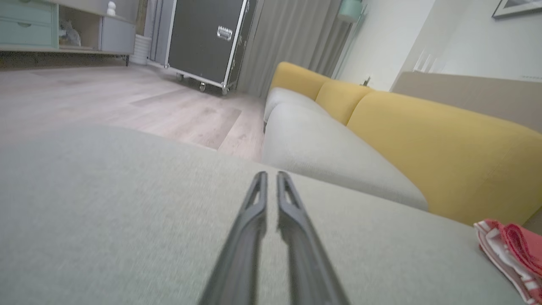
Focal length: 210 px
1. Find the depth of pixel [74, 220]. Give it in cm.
The camera is 18.4 centimetres from pixel [74, 220].
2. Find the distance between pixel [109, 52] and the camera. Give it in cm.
Somewhere near 204.5 centimetres.
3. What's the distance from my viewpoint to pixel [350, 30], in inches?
Around 127.7 inches.
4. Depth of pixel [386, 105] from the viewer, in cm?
I'd estimate 125.1 centimetres.
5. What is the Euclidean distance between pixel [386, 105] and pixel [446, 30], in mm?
Approximately 1045 millimetres.
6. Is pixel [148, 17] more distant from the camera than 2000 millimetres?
yes
